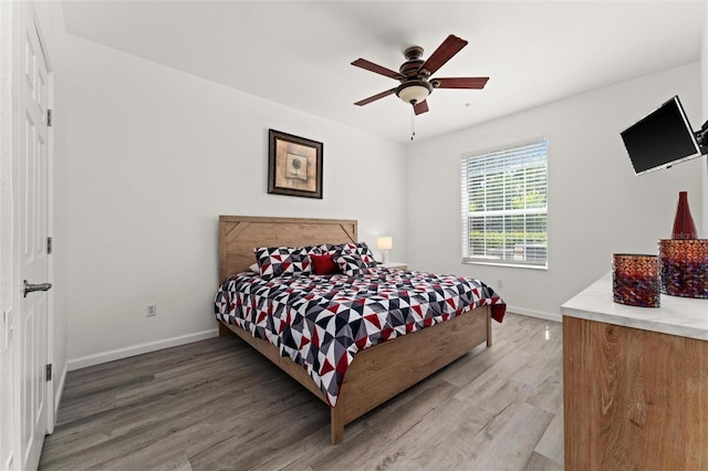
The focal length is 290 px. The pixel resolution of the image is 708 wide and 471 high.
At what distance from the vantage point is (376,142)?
15.9 ft

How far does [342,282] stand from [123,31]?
108 inches

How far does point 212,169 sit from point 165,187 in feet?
1.61

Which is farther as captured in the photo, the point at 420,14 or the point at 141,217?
the point at 141,217

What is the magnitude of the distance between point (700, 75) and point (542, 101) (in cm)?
125

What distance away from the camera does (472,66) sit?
2791mm

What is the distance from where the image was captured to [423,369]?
2.06 meters

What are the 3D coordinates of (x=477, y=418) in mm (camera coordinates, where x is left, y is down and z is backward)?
(-737, 1094, -1745)

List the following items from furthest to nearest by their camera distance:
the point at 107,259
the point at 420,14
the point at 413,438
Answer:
the point at 107,259 > the point at 420,14 > the point at 413,438

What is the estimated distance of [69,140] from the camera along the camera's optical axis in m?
2.38

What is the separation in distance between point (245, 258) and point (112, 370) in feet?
4.72

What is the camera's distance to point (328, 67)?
111 inches

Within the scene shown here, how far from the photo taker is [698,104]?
107 inches

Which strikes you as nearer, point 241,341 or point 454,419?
point 454,419

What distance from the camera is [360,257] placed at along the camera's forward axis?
11.2ft

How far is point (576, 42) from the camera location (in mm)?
2445

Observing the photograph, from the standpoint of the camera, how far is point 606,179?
3199 mm

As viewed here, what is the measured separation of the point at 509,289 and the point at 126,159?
461cm

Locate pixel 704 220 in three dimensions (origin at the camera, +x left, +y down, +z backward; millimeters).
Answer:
(-2997, -128, -2500)

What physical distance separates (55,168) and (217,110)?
65.7 inches

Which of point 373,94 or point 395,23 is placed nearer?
point 395,23

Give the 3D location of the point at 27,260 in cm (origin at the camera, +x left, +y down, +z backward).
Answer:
(135, 10, -121)

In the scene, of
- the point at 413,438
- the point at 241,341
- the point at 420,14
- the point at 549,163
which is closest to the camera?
the point at 413,438
